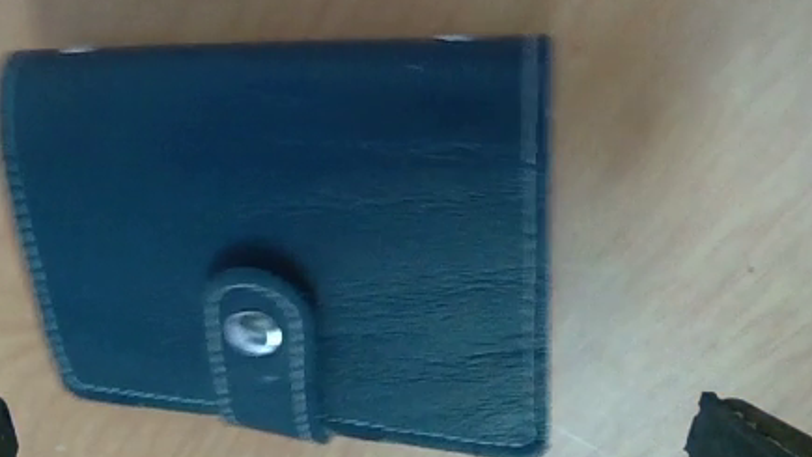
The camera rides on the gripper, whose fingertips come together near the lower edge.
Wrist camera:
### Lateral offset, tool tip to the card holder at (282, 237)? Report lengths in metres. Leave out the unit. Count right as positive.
-0.012

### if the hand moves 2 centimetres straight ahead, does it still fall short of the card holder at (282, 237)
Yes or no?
yes

